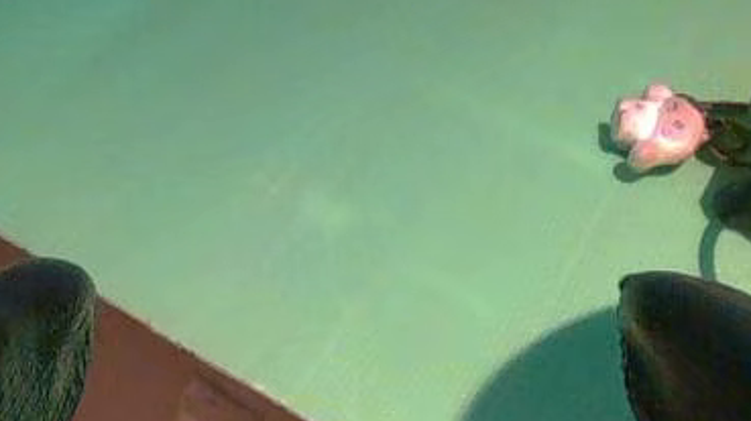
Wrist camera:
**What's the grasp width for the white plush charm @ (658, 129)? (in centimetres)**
3.5 cm

